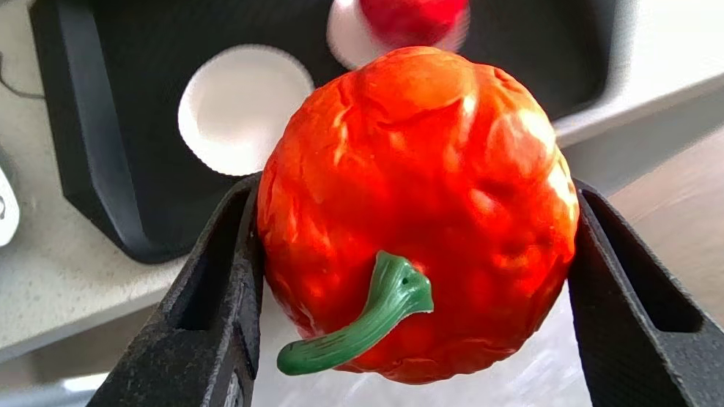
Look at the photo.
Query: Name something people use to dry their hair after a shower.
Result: A towel
Query: So how far away from us is the spot at pixel (278, 28) in this picture? (in millimetres) Tell me briefly.
Result: Depth: 389 millimeters.
Query: Depth-wise, how much farther is the spot at pixel (426, 405) than the bare white disc near (243, 109)? (in millimetres) Tell me briefly.
Result: Close to 733 millimeters.
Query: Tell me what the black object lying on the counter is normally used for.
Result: Holding or carrying items
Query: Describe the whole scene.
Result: Two dark gripper jaws hold a glossy, bumpy red vegetable with a curved green stem, which looks like a fake pepper or tomato. Behind it, a black tray sits on a pale speckled countertop, holding an empty white round dish and another with a red object on it. Below the counter's edge are blurry pale surfaces.
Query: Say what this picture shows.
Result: A dark gripper holds a shiny red artificial-looking vegetable with a green stem above a counter with a black tray on it.
Query: Does the camera see the spot at pixel (525, 363) from a shorter distance than the black tray near (123, 84)?
Result: no
Query: What's the range from the camera to the spot at pixel (599, 113)? (in millimetres) Tell me briefly.
Result: Somewhere near 341 millimeters.
